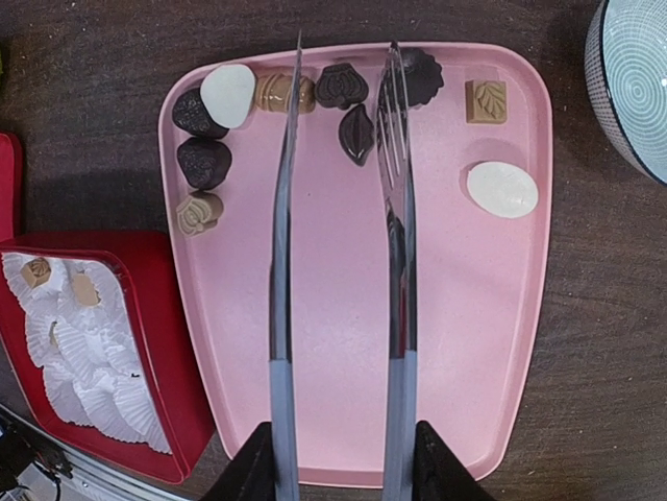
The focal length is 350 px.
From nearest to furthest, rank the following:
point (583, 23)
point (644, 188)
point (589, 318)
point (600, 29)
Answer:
point (600, 29) < point (583, 23) < point (644, 188) < point (589, 318)

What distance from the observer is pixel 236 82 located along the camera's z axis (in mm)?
165

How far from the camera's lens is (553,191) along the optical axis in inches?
7.03

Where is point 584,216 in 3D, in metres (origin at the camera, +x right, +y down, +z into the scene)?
(0.149, -0.019, 0.179)

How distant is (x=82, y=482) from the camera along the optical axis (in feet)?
1.110

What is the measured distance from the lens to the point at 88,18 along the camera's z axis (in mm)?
180

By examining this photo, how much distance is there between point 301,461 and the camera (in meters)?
0.255

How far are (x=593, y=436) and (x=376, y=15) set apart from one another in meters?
0.358

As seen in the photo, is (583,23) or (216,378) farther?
(216,378)

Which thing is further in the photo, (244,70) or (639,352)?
(639,352)

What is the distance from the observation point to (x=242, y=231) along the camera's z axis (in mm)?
206

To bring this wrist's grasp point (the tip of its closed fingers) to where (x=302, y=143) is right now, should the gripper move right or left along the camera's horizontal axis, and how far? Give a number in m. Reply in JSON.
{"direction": "left", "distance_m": 0.021}

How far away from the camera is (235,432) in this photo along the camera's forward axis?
253mm

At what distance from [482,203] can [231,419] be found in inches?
9.32

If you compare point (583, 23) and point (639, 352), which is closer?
point (583, 23)

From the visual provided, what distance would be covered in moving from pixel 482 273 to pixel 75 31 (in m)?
0.338

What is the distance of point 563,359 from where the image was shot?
205mm

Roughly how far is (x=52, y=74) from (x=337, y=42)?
0.756ft

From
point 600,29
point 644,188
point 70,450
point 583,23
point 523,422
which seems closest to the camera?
point 600,29

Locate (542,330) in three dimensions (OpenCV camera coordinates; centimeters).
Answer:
(13.4, 5.4, 20.2)

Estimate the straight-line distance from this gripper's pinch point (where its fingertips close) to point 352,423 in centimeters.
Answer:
16.2

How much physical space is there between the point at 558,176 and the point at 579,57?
75mm

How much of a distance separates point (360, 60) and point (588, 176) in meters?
0.149

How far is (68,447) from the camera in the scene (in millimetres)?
325

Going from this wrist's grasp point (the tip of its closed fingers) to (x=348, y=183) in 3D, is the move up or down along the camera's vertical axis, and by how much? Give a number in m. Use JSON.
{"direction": "up", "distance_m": 0.090}

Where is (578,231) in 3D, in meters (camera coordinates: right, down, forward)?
(0.147, -0.010, 0.182)

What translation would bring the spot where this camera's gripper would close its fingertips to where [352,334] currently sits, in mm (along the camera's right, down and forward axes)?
(7, -1, 124)
